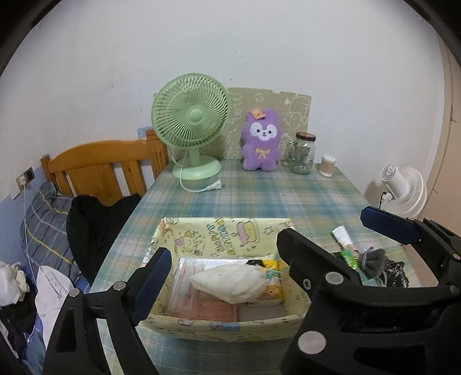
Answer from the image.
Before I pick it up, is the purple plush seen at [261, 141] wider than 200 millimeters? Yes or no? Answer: No.
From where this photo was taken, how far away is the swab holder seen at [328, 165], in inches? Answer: 22.6
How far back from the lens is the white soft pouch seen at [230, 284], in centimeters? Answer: 19.7
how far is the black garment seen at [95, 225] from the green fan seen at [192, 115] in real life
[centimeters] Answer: 62.9
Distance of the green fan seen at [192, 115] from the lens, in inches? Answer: 15.8
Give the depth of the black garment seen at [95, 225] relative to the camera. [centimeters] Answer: 60.6
